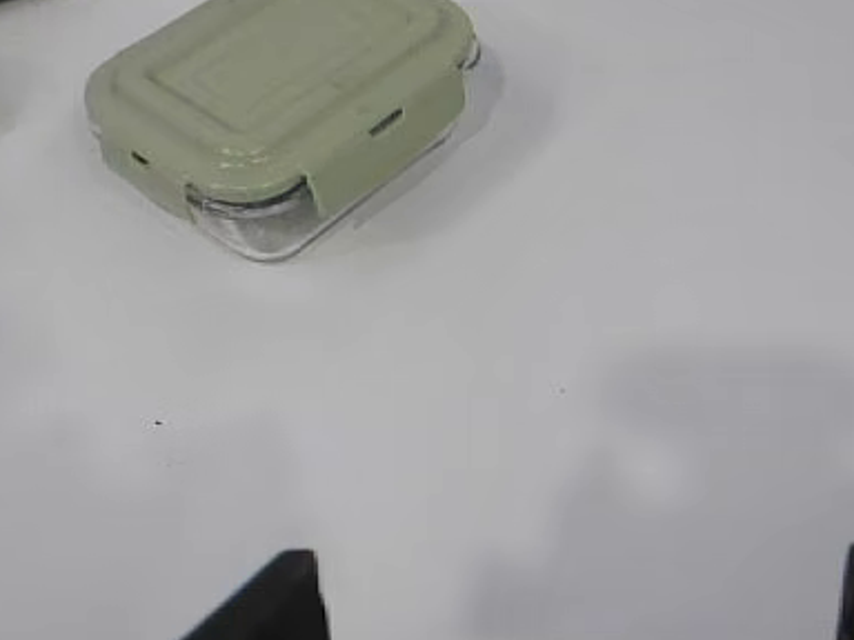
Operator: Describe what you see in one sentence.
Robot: A clear food container with a green lid sits on a plain white surface, with dark gripper tips showing at the bottom edge of the view.
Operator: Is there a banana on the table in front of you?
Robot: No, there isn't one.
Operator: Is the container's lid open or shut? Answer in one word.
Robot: Shut
Operator: What is the fingertip distance to the lunch box seen at x=285, y=98? Round it. Tell me briefly.
Robot: approx 34 centimetres
